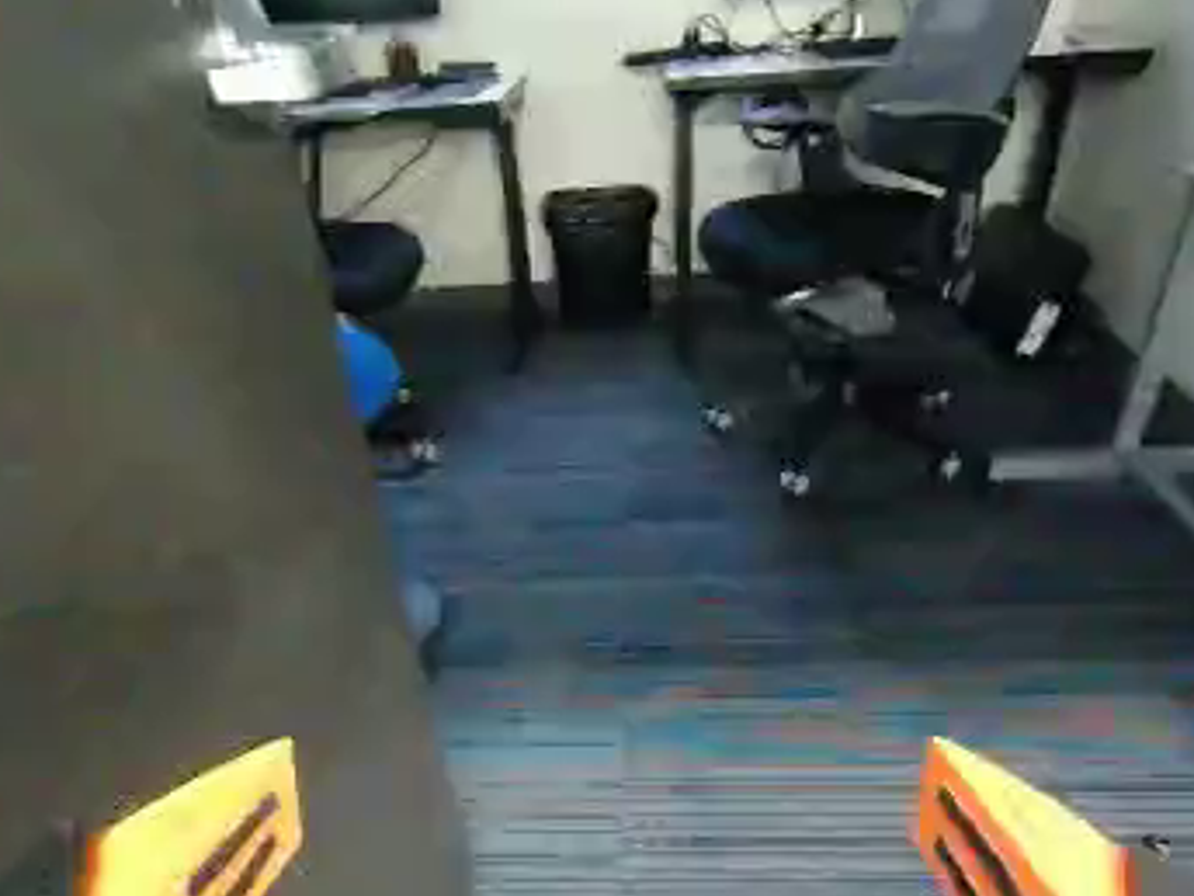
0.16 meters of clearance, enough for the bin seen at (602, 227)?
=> No
